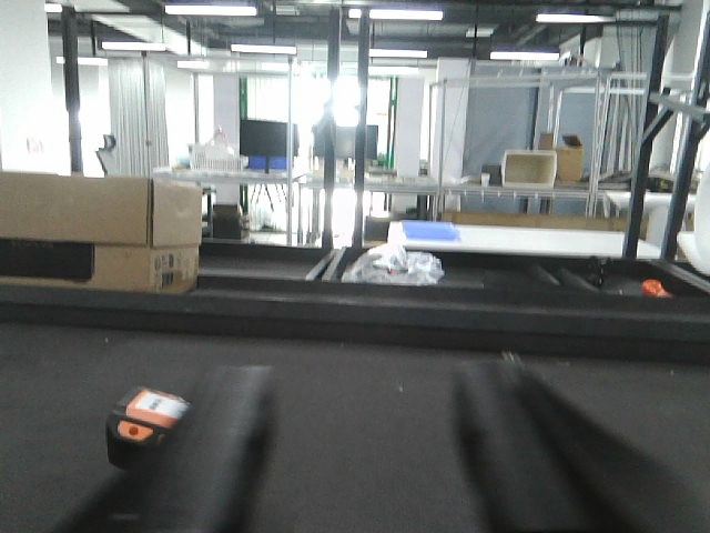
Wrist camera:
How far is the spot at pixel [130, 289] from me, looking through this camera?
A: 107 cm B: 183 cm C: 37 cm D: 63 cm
A

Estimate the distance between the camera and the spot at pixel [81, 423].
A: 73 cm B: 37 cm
A

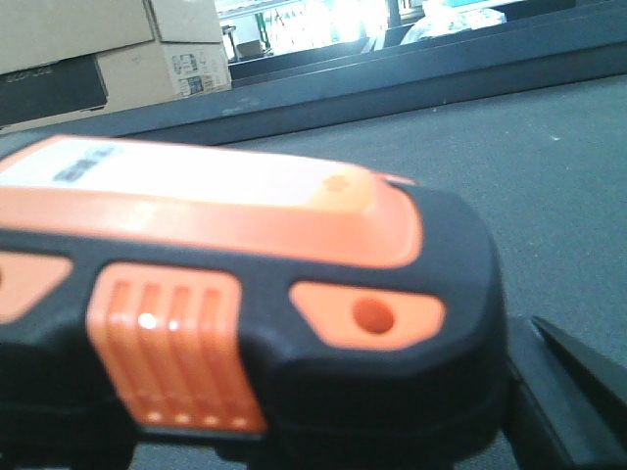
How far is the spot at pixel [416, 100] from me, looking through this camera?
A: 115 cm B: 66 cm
B

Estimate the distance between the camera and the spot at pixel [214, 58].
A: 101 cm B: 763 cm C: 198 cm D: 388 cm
A

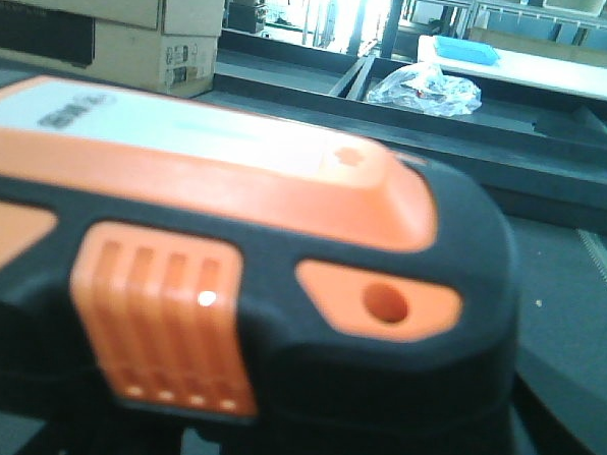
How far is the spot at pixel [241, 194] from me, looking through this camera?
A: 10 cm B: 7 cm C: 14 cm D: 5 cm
B

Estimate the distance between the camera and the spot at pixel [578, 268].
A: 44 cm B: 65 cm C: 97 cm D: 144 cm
B

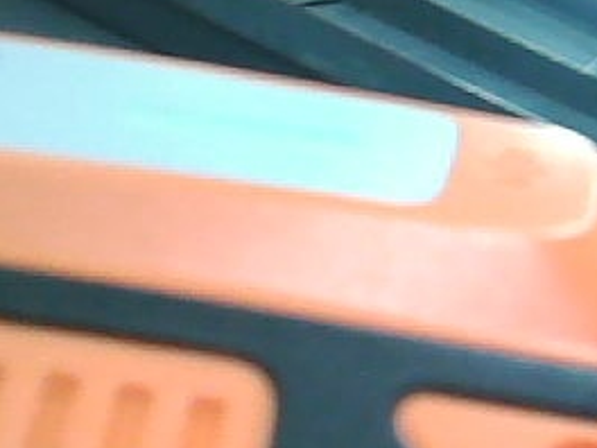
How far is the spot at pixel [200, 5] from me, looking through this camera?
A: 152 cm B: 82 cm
B

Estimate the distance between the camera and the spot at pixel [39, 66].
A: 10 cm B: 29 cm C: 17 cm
A

